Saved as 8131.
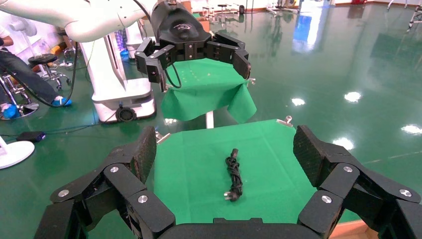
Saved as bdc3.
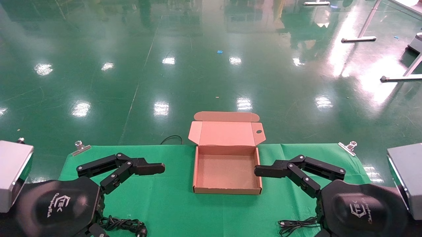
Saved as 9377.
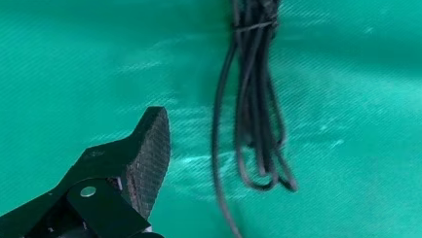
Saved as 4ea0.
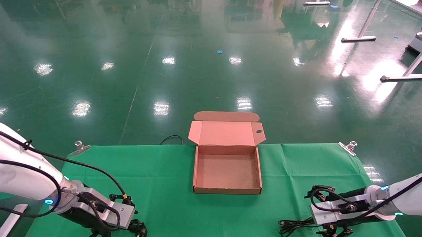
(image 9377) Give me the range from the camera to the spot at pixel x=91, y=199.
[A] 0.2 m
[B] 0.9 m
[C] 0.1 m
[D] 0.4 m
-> C
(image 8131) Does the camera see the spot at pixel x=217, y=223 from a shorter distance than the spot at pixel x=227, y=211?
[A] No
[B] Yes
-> B
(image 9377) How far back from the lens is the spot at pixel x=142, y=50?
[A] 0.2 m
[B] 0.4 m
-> A
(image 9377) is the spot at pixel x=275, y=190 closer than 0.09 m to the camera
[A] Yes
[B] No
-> B
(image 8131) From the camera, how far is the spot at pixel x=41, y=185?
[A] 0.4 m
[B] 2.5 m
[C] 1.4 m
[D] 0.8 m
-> C
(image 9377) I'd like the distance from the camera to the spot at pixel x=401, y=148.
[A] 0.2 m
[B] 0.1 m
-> A
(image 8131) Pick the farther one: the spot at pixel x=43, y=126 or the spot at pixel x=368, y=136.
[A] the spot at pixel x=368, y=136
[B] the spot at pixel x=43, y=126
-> B
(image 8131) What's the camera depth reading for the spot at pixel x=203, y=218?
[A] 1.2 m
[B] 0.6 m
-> B
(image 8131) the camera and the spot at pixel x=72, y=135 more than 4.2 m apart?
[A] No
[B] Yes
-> A
